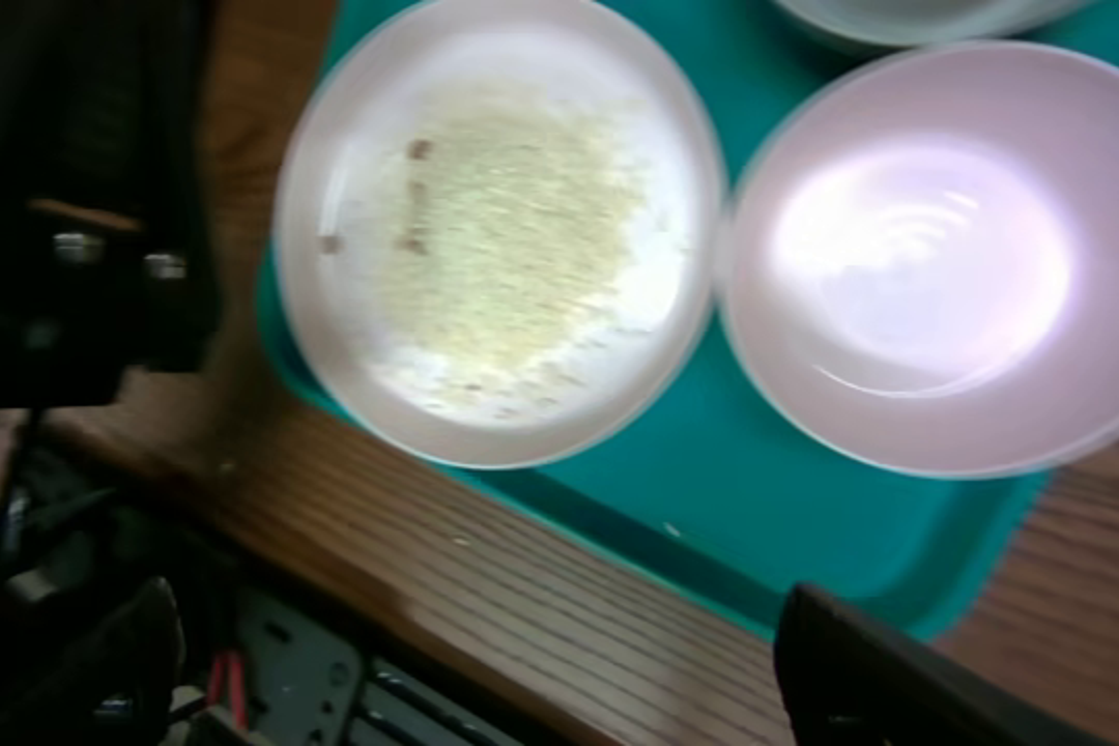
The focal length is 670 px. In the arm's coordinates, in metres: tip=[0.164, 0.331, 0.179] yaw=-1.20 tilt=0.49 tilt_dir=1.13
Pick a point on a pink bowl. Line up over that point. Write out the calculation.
Pink bowl: at (937, 247)
Spot straight below the gripper: (639, 424)
Offset right in the image: about 0.098 m
Offset up in the image: about 0.066 m
Image right, in the arm's axes = (cos(yaw), sin(yaw)) = (cos(-1.20), sin(-1.20)) = (0.362, -0.932)
Image up, in the arm's axes = (-sin(yaw), cos(yaw)) = (0.932, 0.362)
Move = offset right * image right + offset up * image up = 0.098 * (0.362, -0.932) + 0.066 * (0.932, 0.362) = (0.097, -0.067) m
New position = tip + move = (0.164, 0.331) + (0.097, -0.067) = (0.261, 0.264) m
Length of the move = sqrt(0.097^2 + (-0.067)^2) = 0.118 m
Lined up already (within 0.02 m)? 0.118 >= 0.02, so no
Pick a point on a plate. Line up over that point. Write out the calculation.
Plate: at (502, 218)
Spot straight below the gripper: (639, 424)
Offset right in the image: about -0.052 m
Offset up in the image: about 0.080 m
Image right, in the arm's axes = (cos(yaw), sin(yaw)) = (cos(-1.20), sin(-1.20)) = (0.362, -0.932)
Image up, in the arm's axes = (-sin(yaw), cos(yaw)) = (0.932, 0.362)
Move = offset right * image right + offset up * image up = -0.052 * (0.362, -0.932) + 0.080 * (0.932, 0.362) = (0.056, 0.077) m
New position = tip + move = (0.164, 0.331) + (0.056, 0.077) = (0.220, 0.408) m
Length of the move = sqrt(0.056^2 + 0.077^2) = 0.095 m
Lined up already (within 0.02 m)? 0.095 >= 0.02, so no
